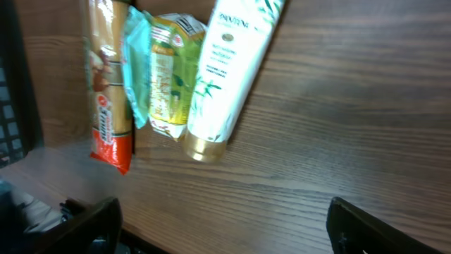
Advance the TCP 9 centimetres along its approach direction: would it remain short of the green tea packet located at 137,42? Write 1 for yes and 0 for no.
=> 1
gripper axis vs the tube located at 243,18: inside 4 centimetres? Write 1 for yes and 0 for no.
=> 0
Compute the distance along the gripper's forward axis from the finger tips to the tube located at 243,18. Report lengths in centimetres. A rough figure will do. Just the number.
=> 16
What would it take, sideways and vertically, for the arm to point at the green tea packet located at 137,42 (centimetres)? A rough figure will do.
=> left by 10, up by 5
